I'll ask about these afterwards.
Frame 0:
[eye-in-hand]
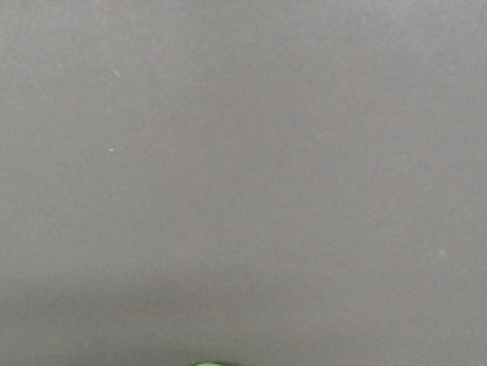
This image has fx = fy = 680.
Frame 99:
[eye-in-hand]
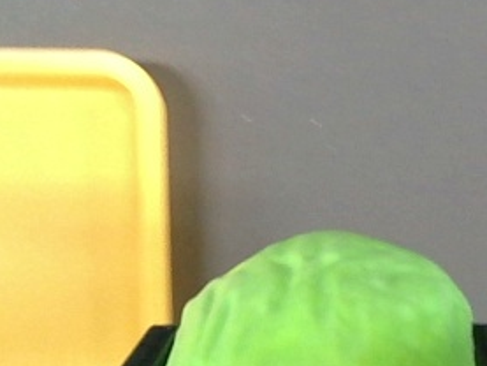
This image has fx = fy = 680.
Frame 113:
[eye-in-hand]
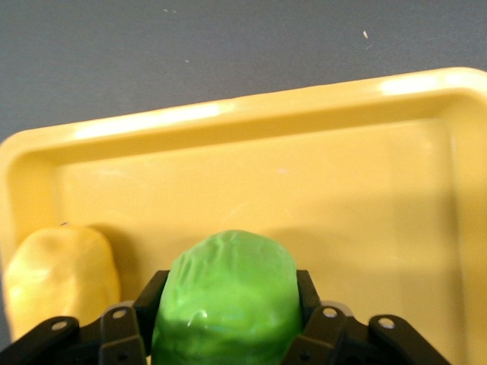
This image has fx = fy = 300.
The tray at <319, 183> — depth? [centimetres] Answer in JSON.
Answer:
{"result_cm": 19.9}
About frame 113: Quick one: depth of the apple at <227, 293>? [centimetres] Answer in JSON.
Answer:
{"result_cm": 11.6}
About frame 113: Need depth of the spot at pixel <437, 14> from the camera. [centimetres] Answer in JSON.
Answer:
{"result_cm": 18.6}
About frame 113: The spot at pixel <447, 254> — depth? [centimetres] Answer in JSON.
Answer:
{"result_cm": 19.2}
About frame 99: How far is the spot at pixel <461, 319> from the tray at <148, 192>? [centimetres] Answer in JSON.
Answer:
{"result_cm": 30.6}
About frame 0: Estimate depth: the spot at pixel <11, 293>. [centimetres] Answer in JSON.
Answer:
{"result_cm": 61.2}
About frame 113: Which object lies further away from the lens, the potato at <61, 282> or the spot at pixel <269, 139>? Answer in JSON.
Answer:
{"result": "spot at pixel <269, 139>"}
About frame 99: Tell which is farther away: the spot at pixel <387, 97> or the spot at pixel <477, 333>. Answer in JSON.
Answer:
{"result": "spot at pixel <387, 97>"}
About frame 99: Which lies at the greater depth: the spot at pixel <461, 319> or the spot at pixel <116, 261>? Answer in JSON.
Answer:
{"result": "spot at pixel <116, 261>"}
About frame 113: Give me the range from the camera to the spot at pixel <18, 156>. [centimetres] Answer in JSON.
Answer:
{"result_cm": 18.7}
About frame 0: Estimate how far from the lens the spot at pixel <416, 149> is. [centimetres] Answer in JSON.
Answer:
{"result_cm": 55.8}
